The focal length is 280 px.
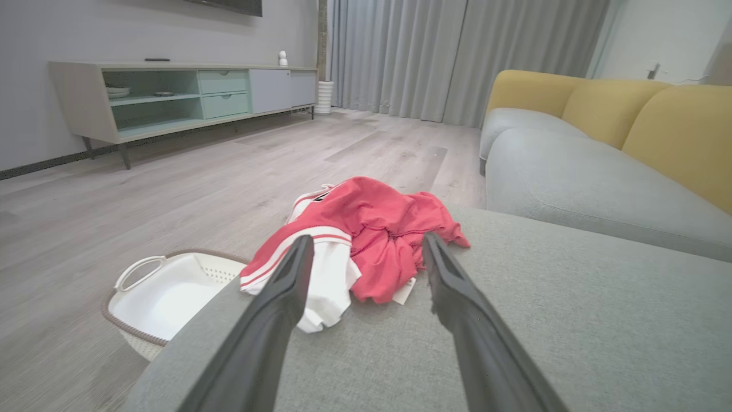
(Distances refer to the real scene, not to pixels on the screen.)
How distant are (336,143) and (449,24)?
226.5 cm

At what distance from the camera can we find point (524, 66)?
3.120 metres

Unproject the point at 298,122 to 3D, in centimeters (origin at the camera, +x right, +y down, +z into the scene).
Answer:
(-68.4, -98.3, 283.5)

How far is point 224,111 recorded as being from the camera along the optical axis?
1.905 m

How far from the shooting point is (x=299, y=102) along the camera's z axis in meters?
2.679

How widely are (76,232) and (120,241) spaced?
18.7cm

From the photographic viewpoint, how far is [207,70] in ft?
5.593

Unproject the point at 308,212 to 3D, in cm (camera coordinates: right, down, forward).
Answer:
(-6.0, -0.6, 29.4)

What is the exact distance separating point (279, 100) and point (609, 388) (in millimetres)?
2655

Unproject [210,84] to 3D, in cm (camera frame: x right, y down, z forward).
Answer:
(-99.5, -85.5, 175.1)

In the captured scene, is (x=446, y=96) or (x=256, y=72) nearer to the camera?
(x=256, y=72)

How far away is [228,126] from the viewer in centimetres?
241.9

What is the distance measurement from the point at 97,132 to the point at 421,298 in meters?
1.838

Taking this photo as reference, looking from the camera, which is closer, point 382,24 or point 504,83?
point 504,83

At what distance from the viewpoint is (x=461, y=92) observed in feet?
11.293

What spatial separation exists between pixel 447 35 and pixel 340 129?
6.005 feet

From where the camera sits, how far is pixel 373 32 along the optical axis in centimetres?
347.1

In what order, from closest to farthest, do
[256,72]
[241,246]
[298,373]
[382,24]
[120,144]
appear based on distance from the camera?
1. [298,373]
2. [241,246]
3. [120,144]
4. [256,72]
5. [382,24]

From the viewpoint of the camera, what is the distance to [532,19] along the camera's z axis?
114.79 inches

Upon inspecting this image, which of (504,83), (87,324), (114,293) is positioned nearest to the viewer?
(114,293)

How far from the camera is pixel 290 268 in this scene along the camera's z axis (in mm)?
90

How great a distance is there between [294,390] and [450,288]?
18.8 cm

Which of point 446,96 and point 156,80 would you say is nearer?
point 156,80
